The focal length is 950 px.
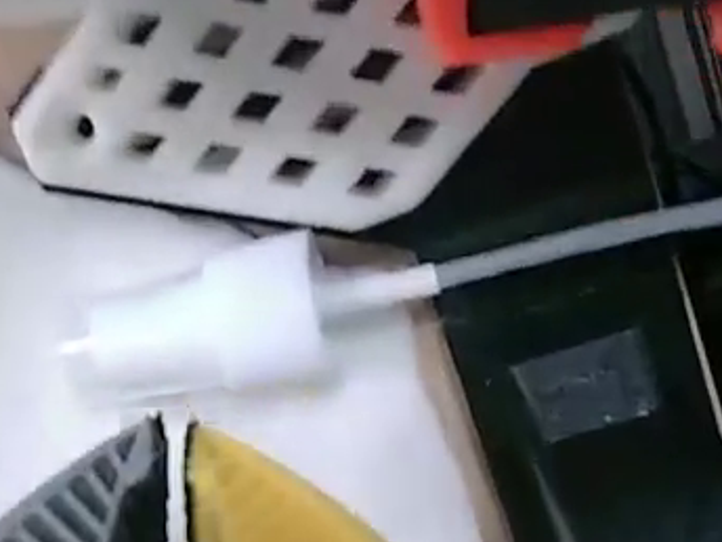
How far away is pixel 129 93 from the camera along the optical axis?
0.136 m

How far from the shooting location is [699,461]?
0.155m

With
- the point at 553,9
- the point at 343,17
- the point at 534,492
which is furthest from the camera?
the point at 534,492

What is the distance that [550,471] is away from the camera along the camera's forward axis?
6.18 inches

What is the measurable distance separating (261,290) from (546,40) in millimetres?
57

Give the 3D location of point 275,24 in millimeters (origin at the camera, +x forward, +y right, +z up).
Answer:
(132, -12, 34)

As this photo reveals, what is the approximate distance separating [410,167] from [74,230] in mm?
61

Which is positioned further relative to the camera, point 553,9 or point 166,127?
point 166,127

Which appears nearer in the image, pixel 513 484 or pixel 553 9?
pixel 553 9

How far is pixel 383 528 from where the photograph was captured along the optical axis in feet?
0.562

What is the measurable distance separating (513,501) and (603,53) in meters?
0.074

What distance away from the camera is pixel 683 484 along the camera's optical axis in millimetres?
155

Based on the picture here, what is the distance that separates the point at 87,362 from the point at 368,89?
0.232 feet

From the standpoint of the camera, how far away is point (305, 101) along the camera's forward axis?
0.139 meters

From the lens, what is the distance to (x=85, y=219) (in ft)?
0.533

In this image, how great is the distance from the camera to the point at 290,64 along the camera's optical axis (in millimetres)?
136

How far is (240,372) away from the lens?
15.1 cm

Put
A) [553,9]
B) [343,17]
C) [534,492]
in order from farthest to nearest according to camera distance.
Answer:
1. [534,492]
2. [343,17]
3. [553,9]

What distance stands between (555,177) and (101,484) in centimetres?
8.3

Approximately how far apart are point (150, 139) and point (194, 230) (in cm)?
2.2

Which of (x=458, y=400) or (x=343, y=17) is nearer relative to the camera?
(x=343, y=17)

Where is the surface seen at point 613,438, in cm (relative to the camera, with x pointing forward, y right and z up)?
(15.6, 4.0, -2.7)

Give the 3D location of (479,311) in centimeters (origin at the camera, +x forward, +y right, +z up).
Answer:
(15.4, 1.9, -0.7)
